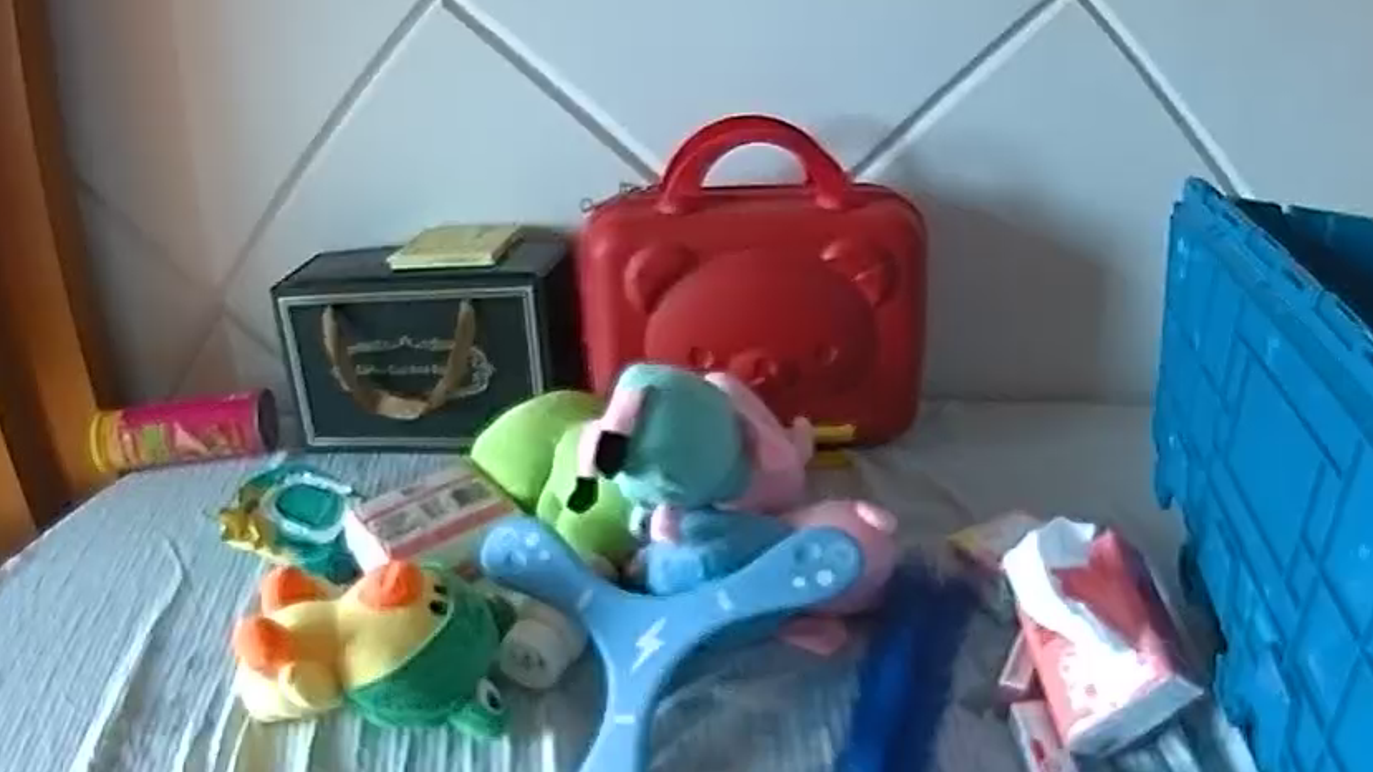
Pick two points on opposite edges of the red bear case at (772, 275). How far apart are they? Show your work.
Actual span ≈ 30.7 cm
Opposite edges: (581, 227), (926, 315)
Span in the image = √((926 − 581)² + (315 − 227)²) = 356 px
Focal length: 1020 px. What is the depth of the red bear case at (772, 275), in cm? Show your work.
Depth = focal length × actual span ÷ span in the image = 1020 × 30.7 ÷ 356 = 88.0 cm
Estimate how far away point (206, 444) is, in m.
0.940
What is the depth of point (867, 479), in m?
0.901
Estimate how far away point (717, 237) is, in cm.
82.0
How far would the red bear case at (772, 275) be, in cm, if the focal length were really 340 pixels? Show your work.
Depth = focal length × actual span ÷ span in the image = 340 × 30.7 ÷ 356 = 29.3 cm
